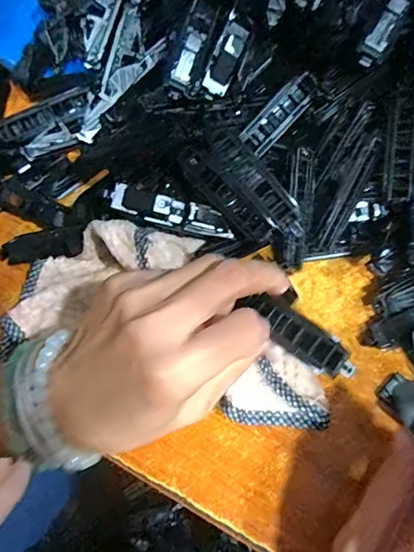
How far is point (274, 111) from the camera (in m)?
0.277
